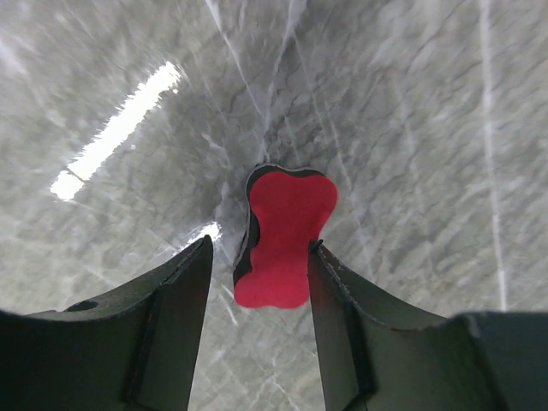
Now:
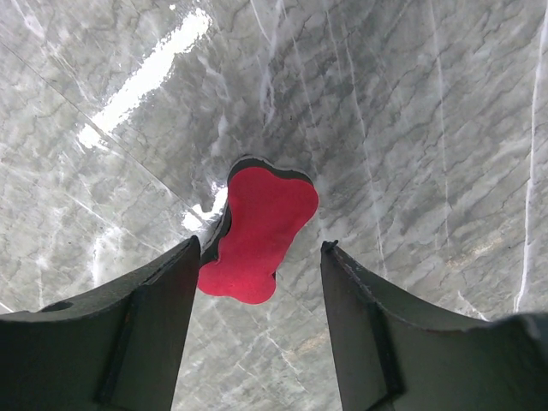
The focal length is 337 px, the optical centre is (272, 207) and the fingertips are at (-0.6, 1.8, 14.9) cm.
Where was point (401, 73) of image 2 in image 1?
[377, 135]
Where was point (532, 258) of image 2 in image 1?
[507, 282]
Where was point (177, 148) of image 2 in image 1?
[184, 213]
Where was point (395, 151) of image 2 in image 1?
[378, 201]
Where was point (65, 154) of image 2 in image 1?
[78, 226]
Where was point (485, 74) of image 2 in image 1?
[445, 132]
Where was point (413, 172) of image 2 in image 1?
[396, 217]
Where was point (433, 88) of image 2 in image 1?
[405, 146]
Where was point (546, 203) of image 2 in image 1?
[512, 233]
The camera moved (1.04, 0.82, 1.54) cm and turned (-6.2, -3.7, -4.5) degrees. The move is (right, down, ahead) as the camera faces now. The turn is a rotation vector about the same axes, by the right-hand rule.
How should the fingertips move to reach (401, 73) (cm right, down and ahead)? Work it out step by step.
In image 1: (377, 135)
Lens distortion: small
Without the rotation = (377, 135) rotated by (6.2, 3.7, 4.5) degrees = (412, 104)
Disparity in y = 104 - 73 = 31 px
Pixels from centre = 104 - 207 = -103 px
Depth = (focal length * move down - pixels from centre * move ahead) / disparity = (337 * 0.82 - (-103) * 1.54) / 31 = (276.34 - (-158.62)) / 31 = 434.96 / 31 = 14.0 cm
Right of the camera = (x - centre x) * depth / focal length = (401 - 272) * 14.0 / 337 = 5.4 cm
Down from the camera = (y - centre y) * depth / focal length = (73 - 207) * 14.0 / 337 = -5.6 cm
From the fingertips = (right, down, depth) - fingertips = (5.4, -5.6, 14.0) - (-0.6, 1.8, 14.9) = (6.0, -7.4, -0.9) cm
Would the fingertips close on that exact spot? no
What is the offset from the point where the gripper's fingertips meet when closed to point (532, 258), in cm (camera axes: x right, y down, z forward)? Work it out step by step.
In image 1: (507, 282)
Lens distortion: small
Without the rotation = (507, 282) rotated by (6.2, 3.7, 4.5) degrees = (530, 267)
Disparity in y = 267 - 258 = 9 px, too small to triangulate
Depth ~ 18.8 cm
Right of the camera ~ 14.7 cm
Down from the camera ~ 2.9 cm
From the fingertips = (right, down, depth) - fingertips = (14.7, 2.9, 18.8) - (-0.6, 1.8, 14.9) = (15.3, 1.1, 3.9) cm
Would the fingertips close on that exact spot? no
